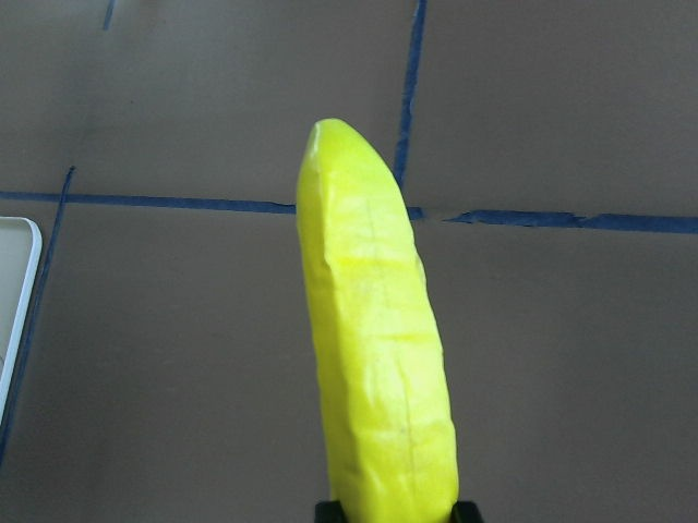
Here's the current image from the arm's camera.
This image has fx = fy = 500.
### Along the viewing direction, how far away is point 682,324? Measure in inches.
11.3

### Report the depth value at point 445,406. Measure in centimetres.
13.5

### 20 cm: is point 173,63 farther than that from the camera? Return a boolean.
true

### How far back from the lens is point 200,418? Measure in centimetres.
42.2

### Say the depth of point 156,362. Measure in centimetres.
45.7

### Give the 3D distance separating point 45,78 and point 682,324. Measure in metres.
0.718

